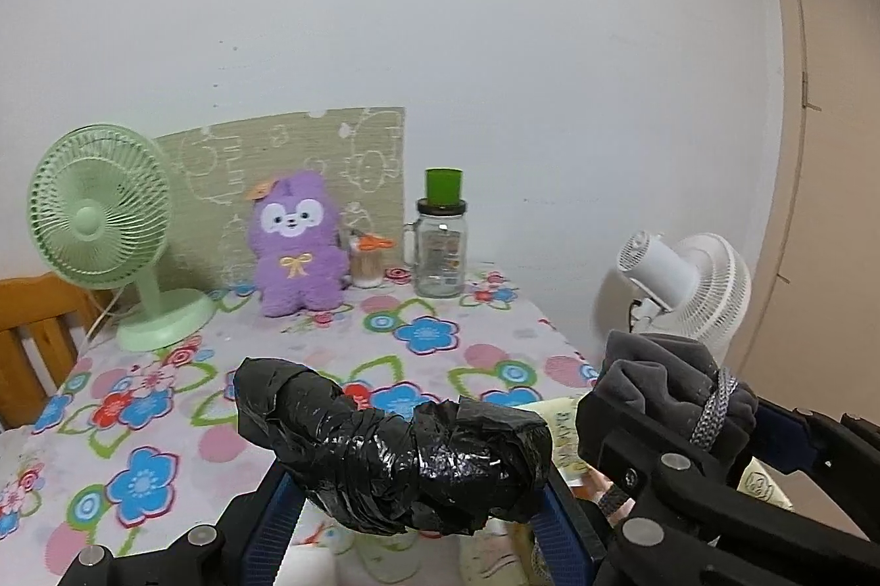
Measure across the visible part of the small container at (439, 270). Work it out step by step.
Physical span: about 7.7 cm
Edges: (412, 233), (466, 233)
Span in the image = 466 - 412 = 54 px
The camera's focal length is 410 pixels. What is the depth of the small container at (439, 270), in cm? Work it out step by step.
Depth = focal length * physical span / span in the image = 410 * 7.7 / 54 = 58.5 cm
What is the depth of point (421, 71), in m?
0.53
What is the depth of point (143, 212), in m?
0.37
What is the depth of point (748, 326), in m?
0.91
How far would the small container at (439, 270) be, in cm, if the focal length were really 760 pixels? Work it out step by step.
Depth = focal length * physical span / span in the image = 760 * 7.7 / 54 = 108.4 cm
